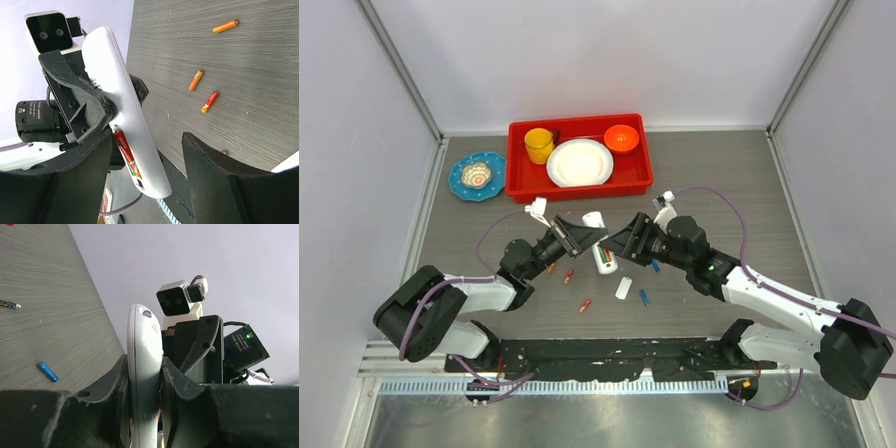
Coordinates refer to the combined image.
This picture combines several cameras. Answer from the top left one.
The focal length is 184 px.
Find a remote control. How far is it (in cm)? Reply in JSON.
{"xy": [103, 58], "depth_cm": 12.4}
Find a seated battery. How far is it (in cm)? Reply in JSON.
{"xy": [125, 151], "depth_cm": 14.4}
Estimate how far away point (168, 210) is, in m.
0.428
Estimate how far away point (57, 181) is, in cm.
6.1
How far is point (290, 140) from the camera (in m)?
0.215
